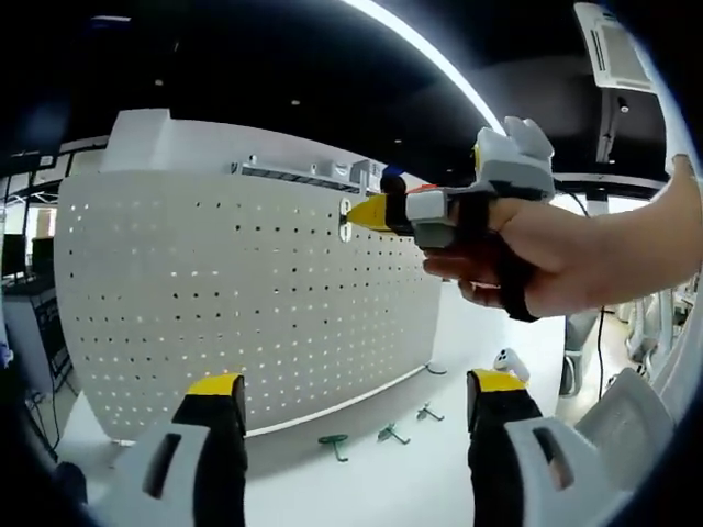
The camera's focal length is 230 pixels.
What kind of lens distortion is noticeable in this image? Wide-angle fisheye distortion with dark corners
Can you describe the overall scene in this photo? A pale pegboard full of holes stands on a white table in an indoor room with a dark ceiling. A person's arm reaches in from the right with a yellow-tipped gripper device toward a small white piece on the board, and three small green hook-like items lie on the table. Another gripper's two yellow-tipped fingers show at the bottom of the view.
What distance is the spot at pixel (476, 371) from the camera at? 9.9 cm
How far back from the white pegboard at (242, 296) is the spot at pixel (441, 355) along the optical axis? 34.2 cm
